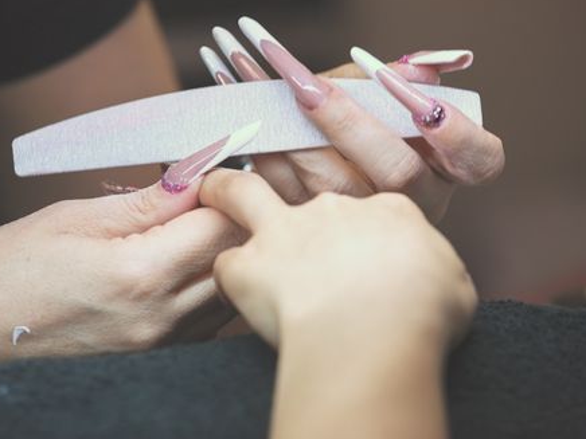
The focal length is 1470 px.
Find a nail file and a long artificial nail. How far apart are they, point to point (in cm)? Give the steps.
Nail file: pixel (206, 124), depth ≈ 53.7 cm
Long artificial nail: pixel (206, 159), depth ≈ 53.3 cm
Difference in the image plane ≈ 1.3 cm
Depth difference = 53.7 - 53.3 = 0.4 cm
Distance = sqrt(difference in the image plane^2 + depth difference^2) = sqrt(1.3^2 + 0.4^2) = 1.4 cm
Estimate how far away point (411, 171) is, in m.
0.542
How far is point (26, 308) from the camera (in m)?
0.523
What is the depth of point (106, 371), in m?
0.465
